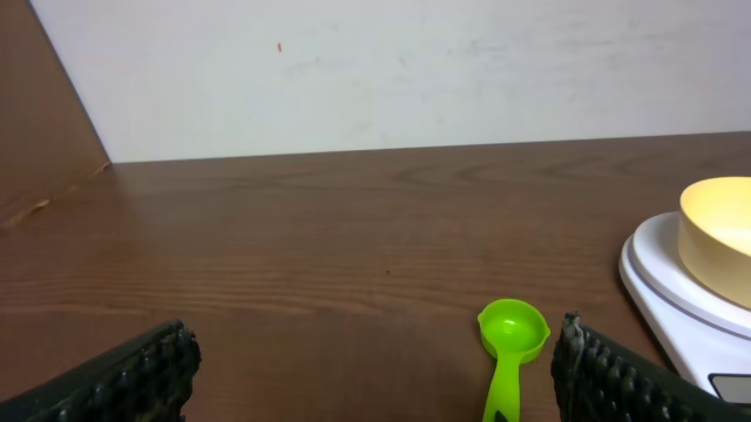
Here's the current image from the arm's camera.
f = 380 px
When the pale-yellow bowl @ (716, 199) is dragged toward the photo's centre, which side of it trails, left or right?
right
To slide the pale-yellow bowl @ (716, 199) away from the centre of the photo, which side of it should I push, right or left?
left
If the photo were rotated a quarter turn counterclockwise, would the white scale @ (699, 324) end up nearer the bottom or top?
top
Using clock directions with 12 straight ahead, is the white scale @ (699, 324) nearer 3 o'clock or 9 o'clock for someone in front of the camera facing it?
9 o'clock
